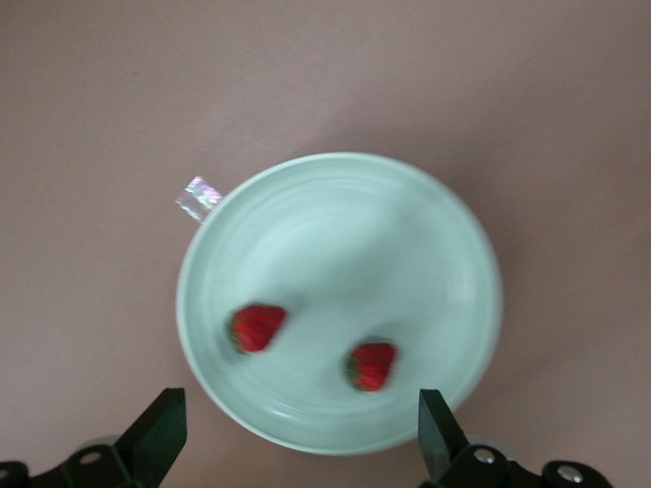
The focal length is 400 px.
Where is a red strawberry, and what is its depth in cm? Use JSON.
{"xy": [254, 325], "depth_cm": 23.9}
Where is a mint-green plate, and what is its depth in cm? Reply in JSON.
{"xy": [353, 241], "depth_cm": 25.5}
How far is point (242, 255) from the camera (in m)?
0.253
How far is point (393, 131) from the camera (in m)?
0.246
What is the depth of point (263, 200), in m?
0.239
